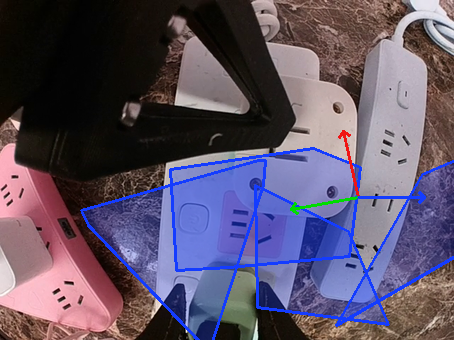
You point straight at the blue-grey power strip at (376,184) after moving 9 centimeters right and 3 centimeters up.
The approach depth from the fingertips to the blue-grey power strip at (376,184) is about 4 centimeters.
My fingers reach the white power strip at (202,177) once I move 1 centimeter left, 3 centimeters up and 5 centimeters forward.
